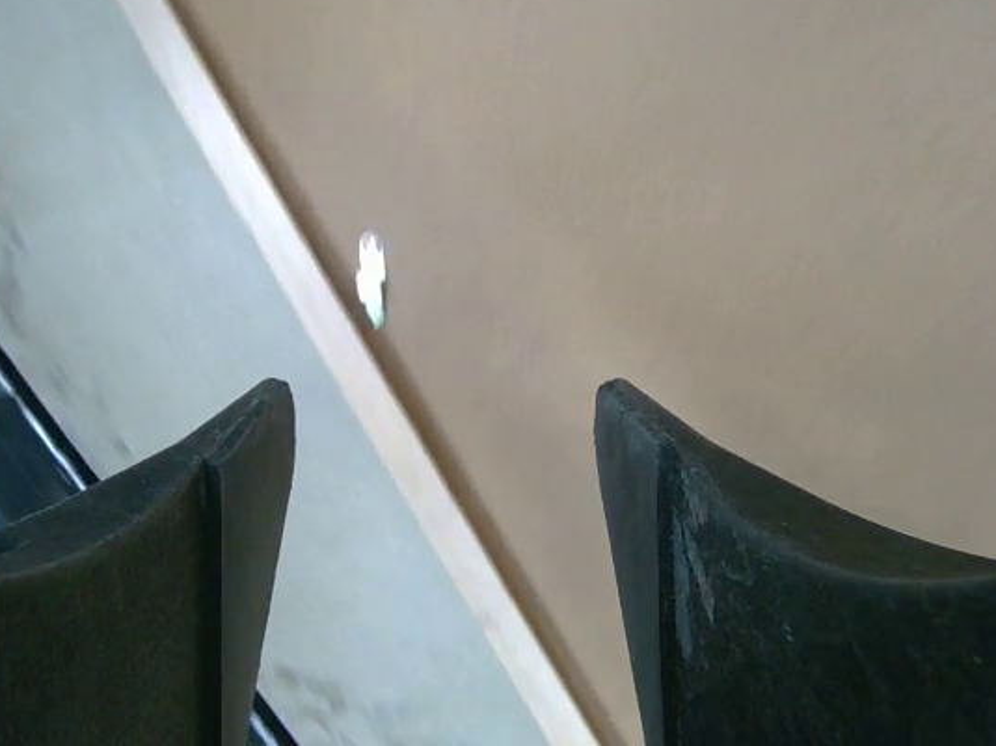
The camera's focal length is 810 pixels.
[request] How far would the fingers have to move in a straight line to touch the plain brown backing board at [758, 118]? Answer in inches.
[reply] roughly 4.6 in
